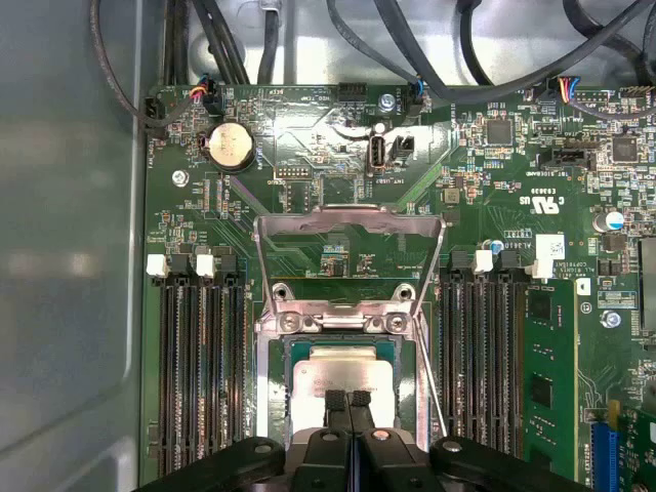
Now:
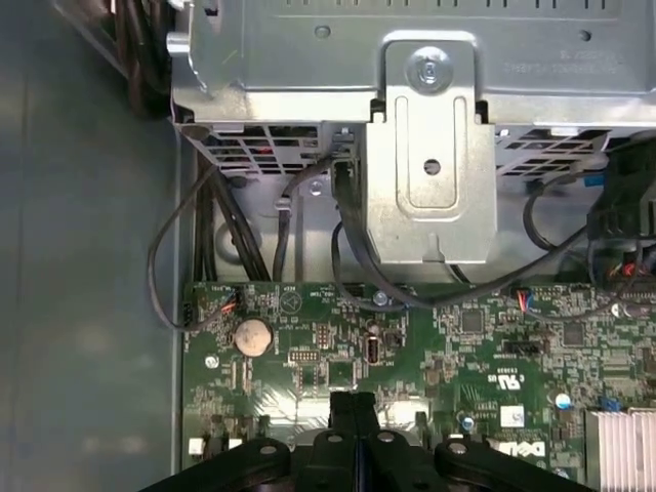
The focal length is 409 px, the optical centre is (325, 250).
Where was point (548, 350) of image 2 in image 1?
[594, 166]
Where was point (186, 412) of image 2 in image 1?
[148, 241]
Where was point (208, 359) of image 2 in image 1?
[176, 174]
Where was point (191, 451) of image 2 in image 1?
[151, 271]
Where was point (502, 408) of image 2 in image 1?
[538, 237]
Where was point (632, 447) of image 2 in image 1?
out of view
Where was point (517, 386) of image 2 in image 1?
[555, 210]
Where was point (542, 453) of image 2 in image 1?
[588, 292]
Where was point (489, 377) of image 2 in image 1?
[521, 199]
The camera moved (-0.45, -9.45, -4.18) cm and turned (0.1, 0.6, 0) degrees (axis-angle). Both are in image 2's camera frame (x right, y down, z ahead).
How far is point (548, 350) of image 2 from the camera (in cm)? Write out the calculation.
In image 1: (594, 166)
Lens distortion: small
Corrected for the turn = (594, 166) rotated by (-0.1, -0.6, 0) degrees = (588, 167)
Shift in y = 167 − 350 = -183 px
Pixels from centre = 167 − 250 = -83 px
Depth = (focal length × move down − pixels from centre × move ahead) ÷ shift = (409 × (-9.45) − (-83) × (-4.18)) ÷ (-183) = (-3865.05 − 346.94) ÷ (-183) = -4211.99 ÷ (-183) = 23.0 cm
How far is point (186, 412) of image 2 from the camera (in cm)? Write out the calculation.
In image 1: (148, 241)
Lens distortion: small
Corrected for the turn = (148, 241) rotated by (-0.1, -0.6, 0) degrees = (143, 242)
Shift in y = 242 − 412 = -170 px
Pixels from centre = 242 − 250 = -8 px
Depth = (focal length × move down − pixels from centre × move ahead) ÷ shift = (409 × (-9.45) − (-8) × (-4.18)) ÷ (-170) = (-3865.05 − 33.44) ÷ (-170) = -3898.49 ÷ (-170) = 22.9 cm
